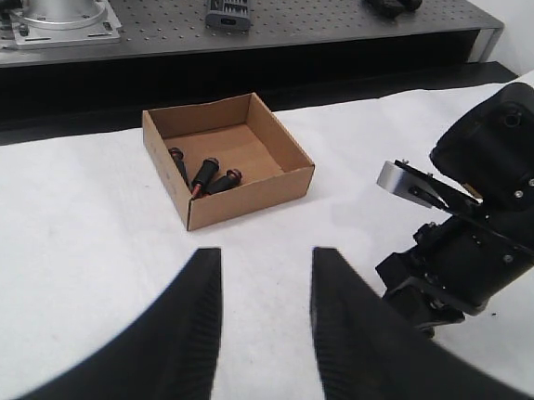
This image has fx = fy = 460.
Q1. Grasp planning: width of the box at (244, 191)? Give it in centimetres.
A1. 15.8 cm.

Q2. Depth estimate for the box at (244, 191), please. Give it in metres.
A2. 0.467 m.

